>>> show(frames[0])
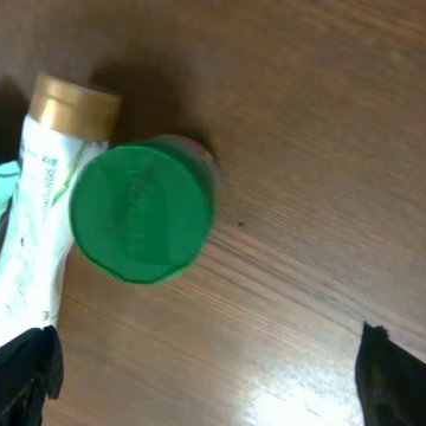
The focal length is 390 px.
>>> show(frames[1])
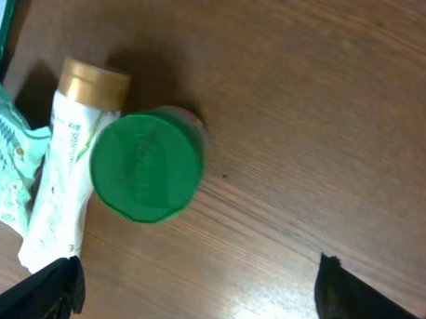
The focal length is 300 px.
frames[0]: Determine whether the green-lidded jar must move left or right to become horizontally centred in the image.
right
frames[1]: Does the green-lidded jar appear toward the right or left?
left
